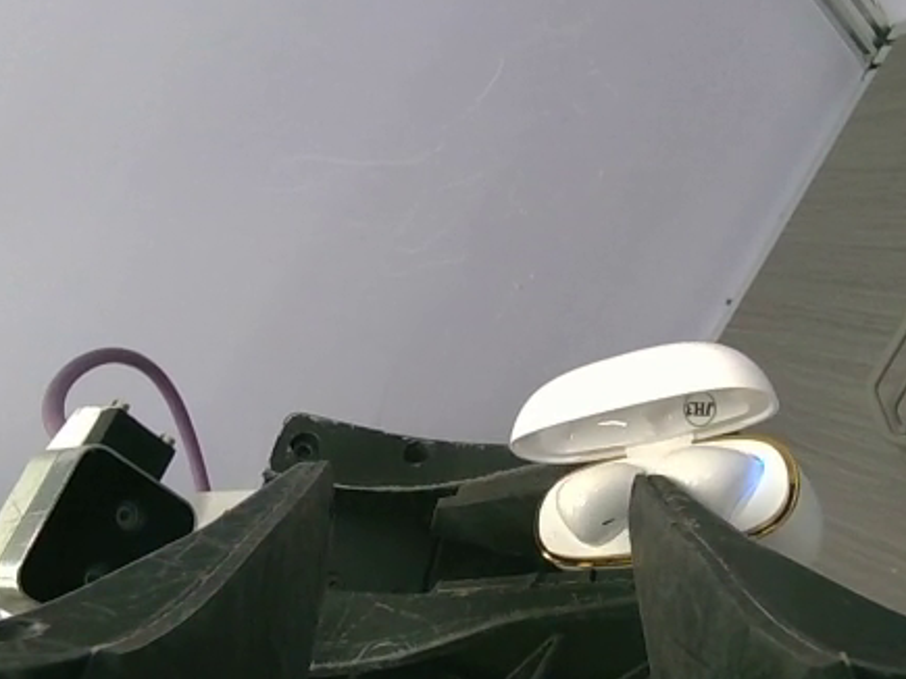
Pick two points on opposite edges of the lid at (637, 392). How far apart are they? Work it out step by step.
Real size ≈ 1.7 cm
Opposite edges: (629, 352), (648, 444)
Size in pixels = √((648 - 629)² + (444 - 352)²) = 94 px
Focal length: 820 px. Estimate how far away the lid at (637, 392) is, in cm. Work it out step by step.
Distance = focal length · real size / size in pixels = 820 · 1.7 / 94 = 14.8 cm
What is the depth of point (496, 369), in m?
0.749
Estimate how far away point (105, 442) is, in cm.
21.5
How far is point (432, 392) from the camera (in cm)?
72.7
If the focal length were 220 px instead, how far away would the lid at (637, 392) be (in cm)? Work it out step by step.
Distance = focal length · real size / size in pixels = 220 · 1.7 / 94 = 4.0 cm
